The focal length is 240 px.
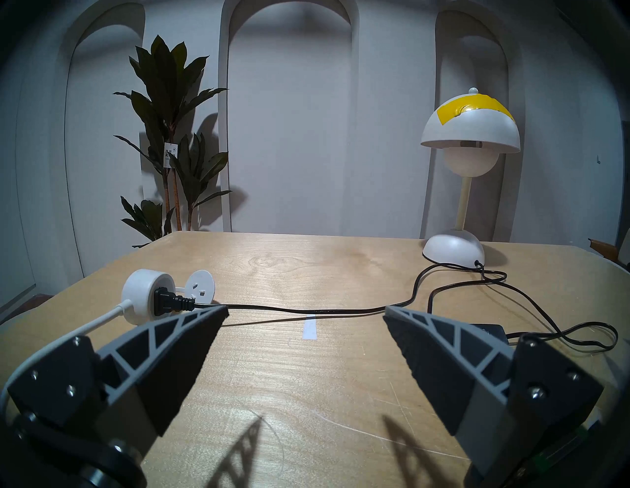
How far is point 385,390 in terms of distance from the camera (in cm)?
17.5

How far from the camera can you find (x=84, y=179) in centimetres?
144.8

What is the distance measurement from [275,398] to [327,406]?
0.125 ft

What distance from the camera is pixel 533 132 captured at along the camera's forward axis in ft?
4.80

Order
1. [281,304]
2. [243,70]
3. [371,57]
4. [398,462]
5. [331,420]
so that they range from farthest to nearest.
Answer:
[243,70], [371,57], [281,304], [331,420], [398,462]

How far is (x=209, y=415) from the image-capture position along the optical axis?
0.15 m

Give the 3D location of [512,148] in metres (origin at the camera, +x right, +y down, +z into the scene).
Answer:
(0.328, -0.154, 0.337)

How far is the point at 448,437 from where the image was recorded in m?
0.13

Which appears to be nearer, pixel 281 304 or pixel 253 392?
pixel 253 392

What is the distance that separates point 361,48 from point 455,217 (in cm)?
136.7

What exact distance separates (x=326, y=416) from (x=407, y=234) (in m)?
1.61

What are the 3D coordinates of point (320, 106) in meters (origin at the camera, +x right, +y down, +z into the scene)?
(0.055, -0.882, 1.486)

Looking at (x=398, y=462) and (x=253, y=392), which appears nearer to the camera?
(x=398, y=462)

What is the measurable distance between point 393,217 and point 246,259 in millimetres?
1346

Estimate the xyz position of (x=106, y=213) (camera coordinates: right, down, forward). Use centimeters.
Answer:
(-147.6, -21.4, 152.9)

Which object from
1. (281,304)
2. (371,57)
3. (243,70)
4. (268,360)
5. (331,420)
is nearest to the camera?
(331,420)

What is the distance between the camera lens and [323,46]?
4.547ft

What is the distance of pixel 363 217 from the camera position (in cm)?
157.3

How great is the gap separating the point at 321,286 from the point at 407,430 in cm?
21.8

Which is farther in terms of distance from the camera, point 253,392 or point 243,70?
point 243,70

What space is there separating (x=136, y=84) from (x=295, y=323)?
6.310ft

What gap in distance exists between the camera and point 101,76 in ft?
4.14

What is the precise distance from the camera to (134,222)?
1109mm
